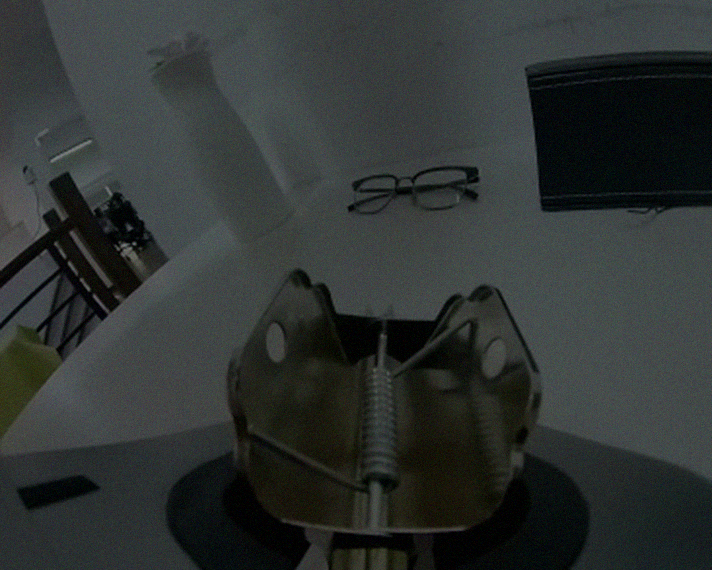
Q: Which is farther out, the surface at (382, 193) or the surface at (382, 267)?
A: I think the surface at (382, 193).
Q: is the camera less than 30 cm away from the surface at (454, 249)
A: yes
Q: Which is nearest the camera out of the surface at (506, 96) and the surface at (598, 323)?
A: The surface at (598, 323) is the nearer one.
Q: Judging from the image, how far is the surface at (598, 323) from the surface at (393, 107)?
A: Somewhere around 36.4 cm.
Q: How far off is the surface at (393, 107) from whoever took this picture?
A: Looks like 35.5 cm.
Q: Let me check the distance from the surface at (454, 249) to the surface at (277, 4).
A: They're about 43.9 cm apart.
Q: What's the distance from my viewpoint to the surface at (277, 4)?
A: Somewhere near 31.3 cm.
